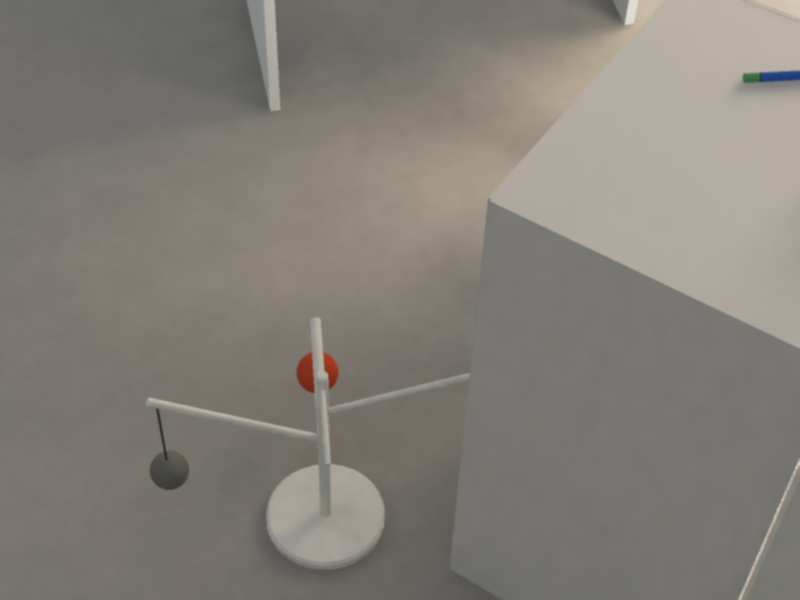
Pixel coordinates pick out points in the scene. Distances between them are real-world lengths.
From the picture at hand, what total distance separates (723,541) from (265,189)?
0.88 m

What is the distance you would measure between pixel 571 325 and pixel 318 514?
0.51 metres

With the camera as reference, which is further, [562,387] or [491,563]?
[491,563]

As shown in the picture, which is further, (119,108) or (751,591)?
(119,108)

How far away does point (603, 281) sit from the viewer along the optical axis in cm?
102.5

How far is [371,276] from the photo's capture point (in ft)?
5.67

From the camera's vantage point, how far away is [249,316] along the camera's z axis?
167.9 centimetres

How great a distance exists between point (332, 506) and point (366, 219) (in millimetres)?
450

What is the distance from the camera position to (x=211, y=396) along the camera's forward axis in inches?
62.90

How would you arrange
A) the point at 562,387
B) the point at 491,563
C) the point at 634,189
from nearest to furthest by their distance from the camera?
1. the point at 634,189
2. the point at 562,387
3. the point at 491,563

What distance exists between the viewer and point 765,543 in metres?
1.12

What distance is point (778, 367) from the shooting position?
38.46 inches

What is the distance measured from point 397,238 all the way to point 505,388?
2.012ft

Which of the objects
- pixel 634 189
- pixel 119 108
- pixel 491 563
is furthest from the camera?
pixel 119 108

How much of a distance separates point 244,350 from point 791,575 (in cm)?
74.5

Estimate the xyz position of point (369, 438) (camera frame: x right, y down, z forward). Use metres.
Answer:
(-0.035, 0.158, 1.564)

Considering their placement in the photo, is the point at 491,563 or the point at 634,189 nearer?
the point at 634,189

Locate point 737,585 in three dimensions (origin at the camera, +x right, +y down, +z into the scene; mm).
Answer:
(290, 245, 1176)

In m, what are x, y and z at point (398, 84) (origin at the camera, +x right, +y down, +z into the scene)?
(-0.002, -0.310, 1.971)

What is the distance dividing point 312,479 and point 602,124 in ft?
1.94

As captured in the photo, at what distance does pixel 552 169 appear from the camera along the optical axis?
1065 millimetres

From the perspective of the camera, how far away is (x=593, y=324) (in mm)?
1063

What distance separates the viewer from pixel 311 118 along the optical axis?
1.92m
